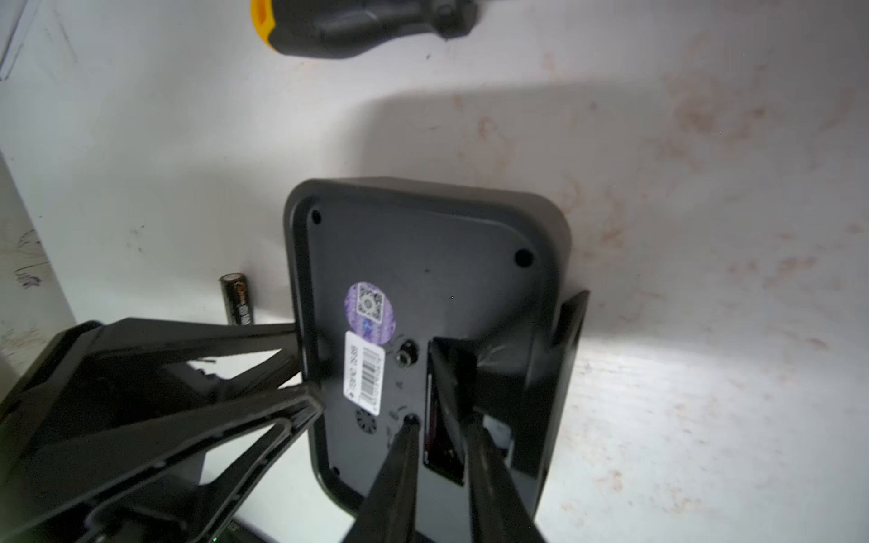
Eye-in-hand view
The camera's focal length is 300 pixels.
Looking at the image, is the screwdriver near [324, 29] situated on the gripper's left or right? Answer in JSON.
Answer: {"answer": "left"}
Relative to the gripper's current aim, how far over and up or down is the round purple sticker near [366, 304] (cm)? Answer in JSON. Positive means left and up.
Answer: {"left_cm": 2.6, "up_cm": 2.9}
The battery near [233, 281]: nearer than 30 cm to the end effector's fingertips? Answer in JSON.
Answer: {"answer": true}
